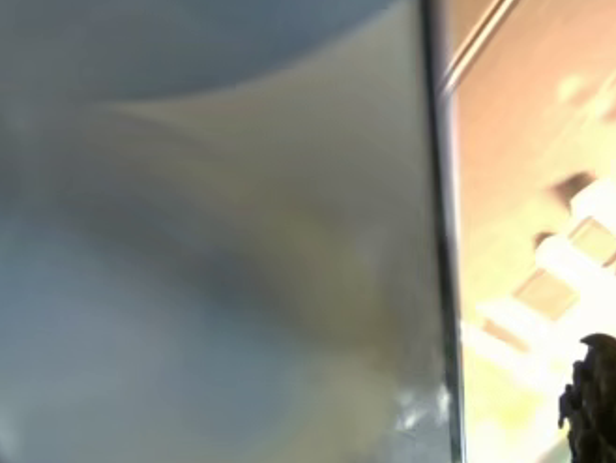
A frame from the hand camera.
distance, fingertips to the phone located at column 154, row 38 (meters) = 0.057
